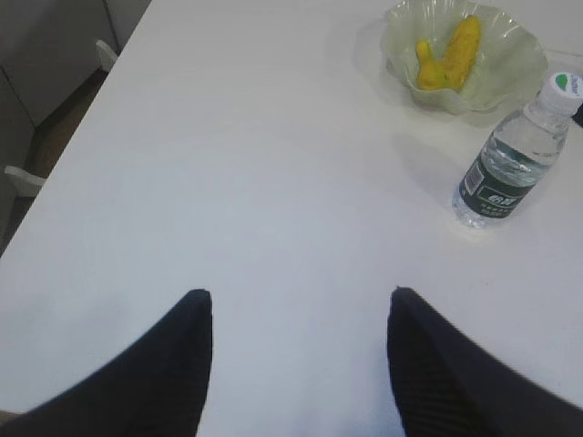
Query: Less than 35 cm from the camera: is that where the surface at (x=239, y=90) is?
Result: No
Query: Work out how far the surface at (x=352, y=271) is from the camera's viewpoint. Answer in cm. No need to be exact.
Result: 44 cm
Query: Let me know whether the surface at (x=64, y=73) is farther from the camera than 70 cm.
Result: Yes
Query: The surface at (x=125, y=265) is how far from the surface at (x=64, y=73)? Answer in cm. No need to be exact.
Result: 113 cm
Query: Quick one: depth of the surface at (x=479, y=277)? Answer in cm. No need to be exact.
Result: 45 cm
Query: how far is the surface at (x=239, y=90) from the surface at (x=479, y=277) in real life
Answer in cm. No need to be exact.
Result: 35 cm
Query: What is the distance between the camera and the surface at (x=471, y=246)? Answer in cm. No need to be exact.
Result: 47 cm
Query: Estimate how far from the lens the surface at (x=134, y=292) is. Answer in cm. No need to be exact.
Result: 41 cm
